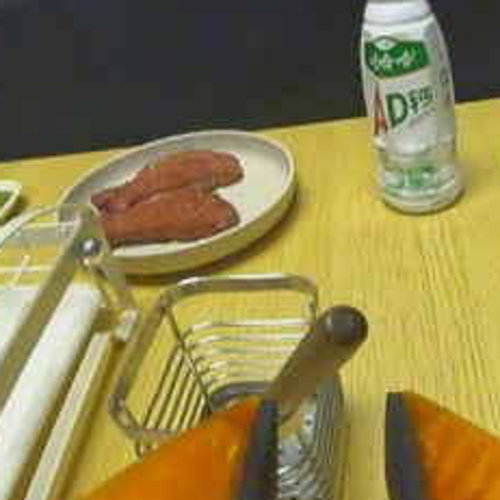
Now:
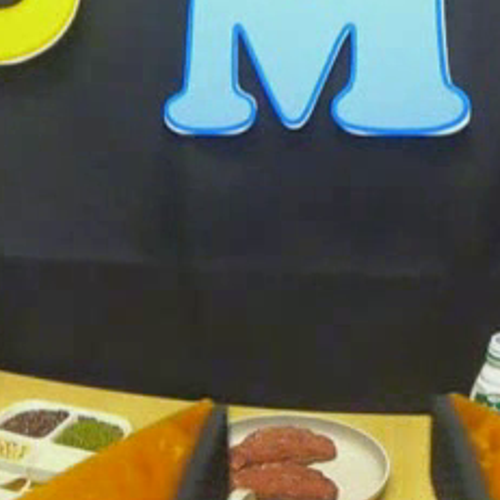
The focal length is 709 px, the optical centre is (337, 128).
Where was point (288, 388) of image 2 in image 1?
[185, 109]
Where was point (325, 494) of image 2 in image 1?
[223, 220]
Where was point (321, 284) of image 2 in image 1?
out of view
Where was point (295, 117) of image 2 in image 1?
out of view
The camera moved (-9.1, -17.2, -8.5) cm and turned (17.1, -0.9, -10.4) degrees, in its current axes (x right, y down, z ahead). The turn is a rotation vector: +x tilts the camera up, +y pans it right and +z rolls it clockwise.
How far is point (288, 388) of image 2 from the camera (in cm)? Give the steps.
In image 1: (185, 109)
Lens distortion: too large to triangulate
Estimated depth ≈ 78.1 cm
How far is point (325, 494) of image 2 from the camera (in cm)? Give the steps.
In image 1: (223, 220)
Lens distortion: too large to triangulate
Estimated depth ≈ 55.7 cm
